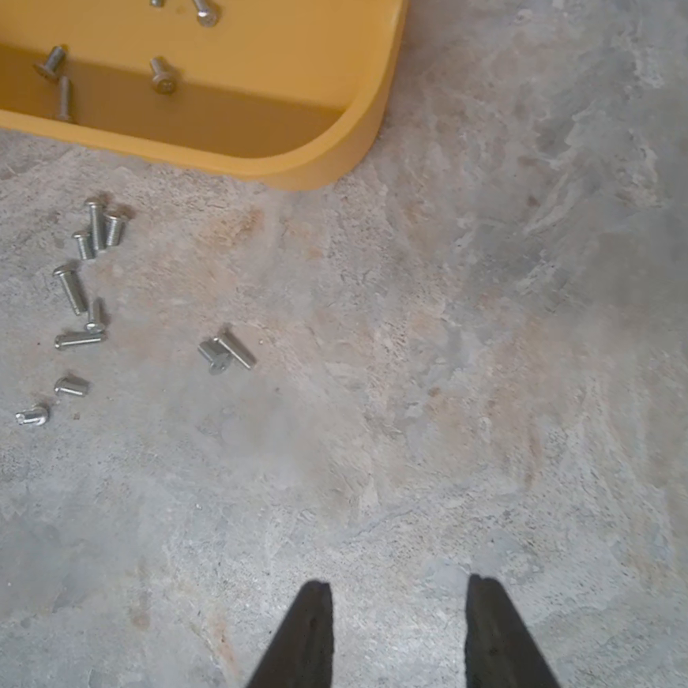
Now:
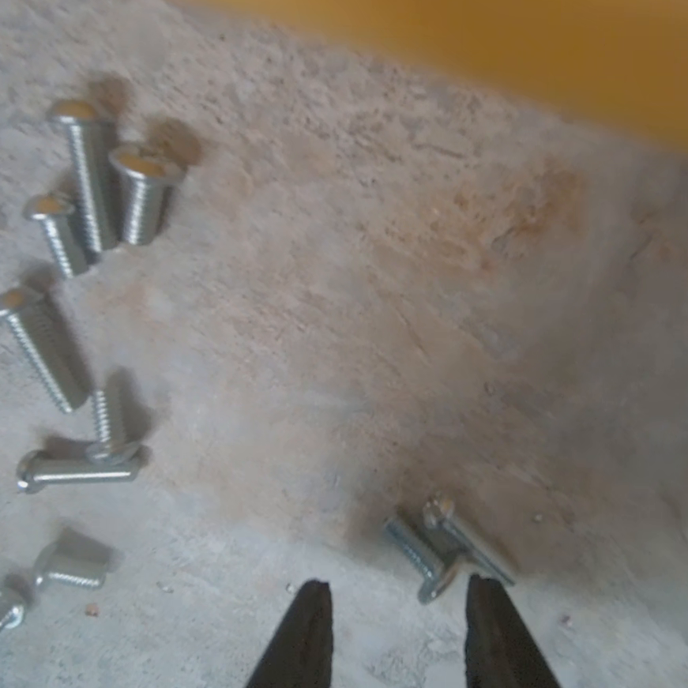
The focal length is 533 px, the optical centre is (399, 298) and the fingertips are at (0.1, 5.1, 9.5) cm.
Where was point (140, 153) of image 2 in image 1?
[114, 213]
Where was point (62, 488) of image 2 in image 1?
[70, 355]
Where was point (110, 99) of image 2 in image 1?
[106, 199]
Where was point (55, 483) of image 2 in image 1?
[69, 346]
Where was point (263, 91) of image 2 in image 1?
[158, 192]
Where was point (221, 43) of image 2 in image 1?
[146, 178]
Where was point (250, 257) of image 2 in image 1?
[151, 249]
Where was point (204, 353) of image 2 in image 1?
[133, 288]
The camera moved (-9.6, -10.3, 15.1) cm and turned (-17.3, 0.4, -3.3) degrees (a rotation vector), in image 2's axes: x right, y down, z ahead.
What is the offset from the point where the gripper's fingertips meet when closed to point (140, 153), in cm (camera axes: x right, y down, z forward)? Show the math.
Match in image 1: (114, 213)
Lens distortion: small
Corrected for the turn = (114, 213) rotated by (17.3, -0.4, 3.3) degrees = (89, 14)
Parallax in y = 14 - 153 = -139 px
Pixels from centre = 14 - 298 = -284 px
Depth = (focal length * move down - pixels from centre * move ahead) / parallax = (533 * (-10.3) - (-284) * 15.1) / (-139) = (-5489.9 - (-4288.4)) / (-139) = -1201.5 / (-139) = 8.6 cm
Right of the camera = (x - centre x) * depth / focal length = (140 - 399) * 8.6 / 533 = -4.2 cm
Down from the camera = (y - centre y) * depth / focal length = (153 - 298) * 8.6 / 533 = -2.3 cm
From the fingertips = (right, down, depth) - fingertips = (-4.2, -2.3, 8.6) - (0.1, 5.1, 9.5) = (-4.3, -7.4, -0.9) cm
Would closing now pinch that exact spot? no
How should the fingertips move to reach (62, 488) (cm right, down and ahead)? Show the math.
Match in image 1: (70, 355)
Lens distortion: small
Corrected for the turn = (70, 355) rotated by (17.3, -0.4, 3.3) degrees = (60, 173)
Parallax in y = 173 - 488 = -315 px
Pixels from centre = 173 - 298 = -125 px
Depth = (focal length * move down - pixels from centre * move ahead) / parallax = (533 * (-10.3) - (-125) * 15.1) / (-315) = (-5489.9 - (-1887.5)) / (-315) = -3602.4 / (-315) = 11.4 cm
Right of the camera: about -7.2 cm
Down from the camera: about 3.8 cm
From the fingertips = (right, down, depth) - fingertips = (-7.2, 3.8, 11.4) - (0.1, 5.1, 9.5) = (-7.3, -1.3, 1.9) cm
Would closing now pinch that exact spot? no
